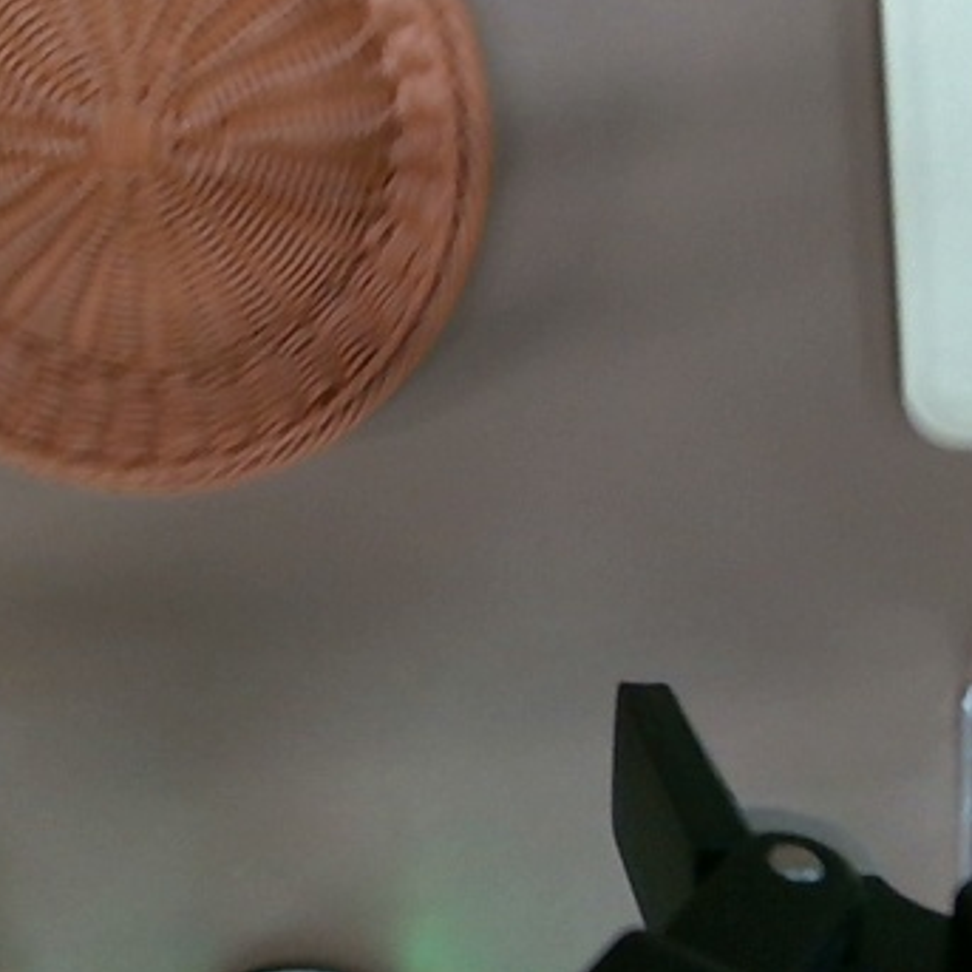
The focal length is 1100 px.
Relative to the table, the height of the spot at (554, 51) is 0 centimeters.
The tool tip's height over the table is 34 centimeters.
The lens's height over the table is 48 centimeters.
